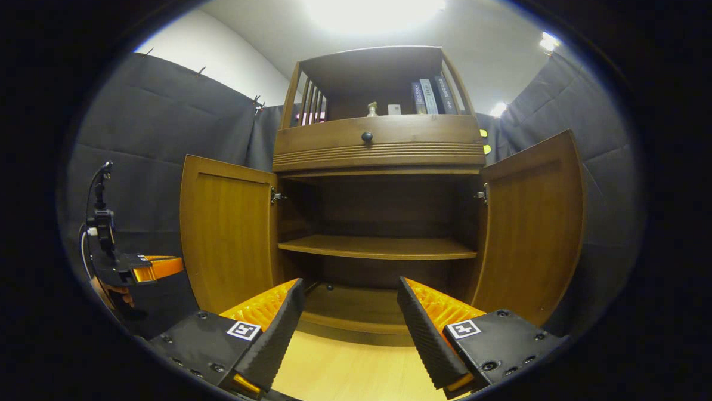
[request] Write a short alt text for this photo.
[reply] Robot gripper facing a wooden cabinet
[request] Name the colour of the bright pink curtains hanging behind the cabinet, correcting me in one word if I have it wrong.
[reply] Black
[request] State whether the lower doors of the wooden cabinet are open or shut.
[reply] Both wide open
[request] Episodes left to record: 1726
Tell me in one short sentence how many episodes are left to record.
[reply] There are 1726 episodes left to record.
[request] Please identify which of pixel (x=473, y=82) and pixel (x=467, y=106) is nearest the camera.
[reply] pixel (x=467, y=106)
